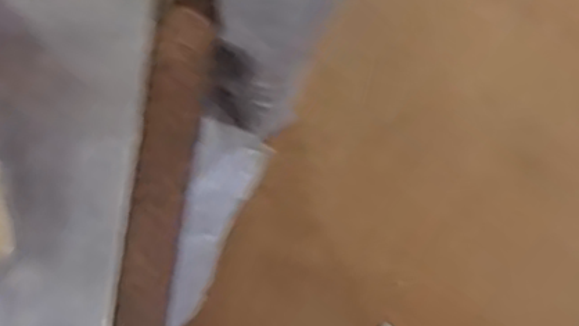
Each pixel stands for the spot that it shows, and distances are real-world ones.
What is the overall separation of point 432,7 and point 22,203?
1.002 metres

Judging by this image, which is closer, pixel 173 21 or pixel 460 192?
pixel 173 21

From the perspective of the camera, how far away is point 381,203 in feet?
5.289

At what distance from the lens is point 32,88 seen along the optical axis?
0.844 metres

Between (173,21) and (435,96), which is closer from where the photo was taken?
(173,21)

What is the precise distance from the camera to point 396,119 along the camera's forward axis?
63.67 inches

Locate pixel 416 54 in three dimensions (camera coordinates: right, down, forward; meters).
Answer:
(0.232, -0.202, 1.606)

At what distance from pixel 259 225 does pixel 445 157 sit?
1.223 ft

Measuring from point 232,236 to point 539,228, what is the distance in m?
0.559

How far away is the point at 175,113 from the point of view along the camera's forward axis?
96.1cm

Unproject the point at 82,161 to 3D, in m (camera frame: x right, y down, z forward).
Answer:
(-0.205, -0.001, 0.818)

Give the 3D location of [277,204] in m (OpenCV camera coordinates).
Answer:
(-0.024, 0.076, 1.571)

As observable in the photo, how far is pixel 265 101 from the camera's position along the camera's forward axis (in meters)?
1.173

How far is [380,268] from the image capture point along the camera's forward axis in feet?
5.248

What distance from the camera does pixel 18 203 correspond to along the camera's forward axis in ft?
2.626

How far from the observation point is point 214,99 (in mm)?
1353

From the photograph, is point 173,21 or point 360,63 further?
point 360,63

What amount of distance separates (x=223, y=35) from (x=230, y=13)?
0.123 ft

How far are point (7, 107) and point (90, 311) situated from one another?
0.226m

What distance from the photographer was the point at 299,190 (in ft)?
5.207

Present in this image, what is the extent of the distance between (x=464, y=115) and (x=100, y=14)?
92.8 cm
